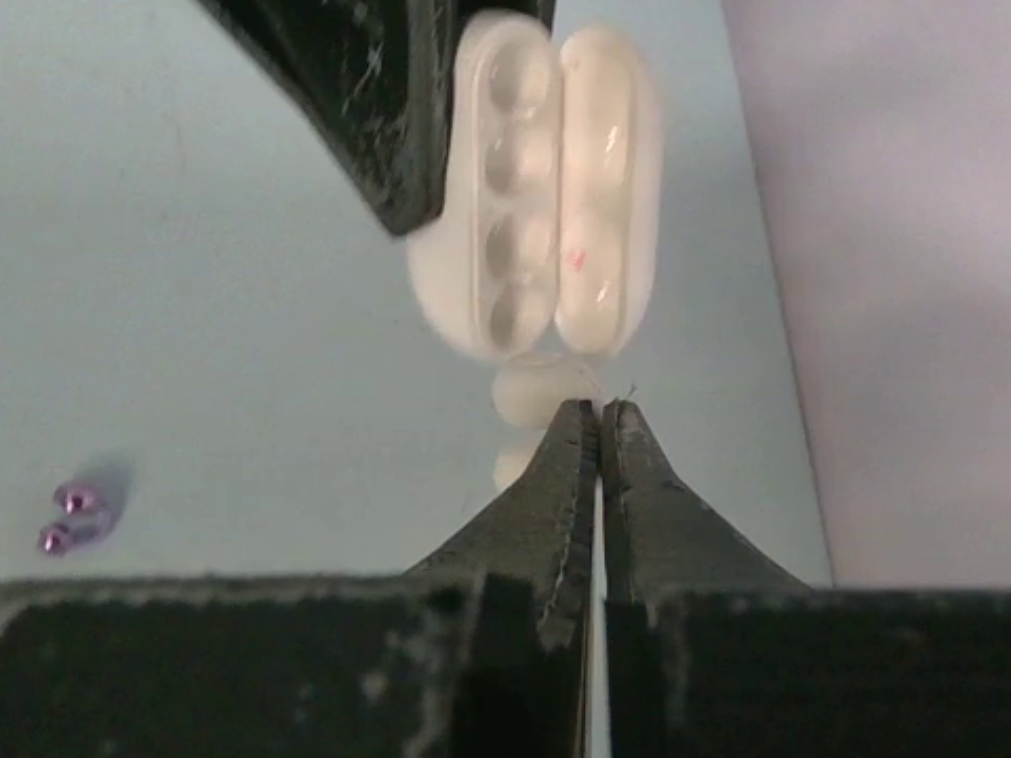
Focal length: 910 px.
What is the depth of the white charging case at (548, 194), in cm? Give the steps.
Actual size ≈ 4.0 cm
Edge pixels: (447, 178), (657, 212)
Size in the image = √((657 − 447)² + (212 − 178)²) = 213 px
Distance from the camera = focal length × actual size ÷ size in the image = 910 × 4.0 ÷ 213 = 17.1 cm
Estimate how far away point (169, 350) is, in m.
0.40
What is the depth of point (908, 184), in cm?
58.2
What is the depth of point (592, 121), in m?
0.17
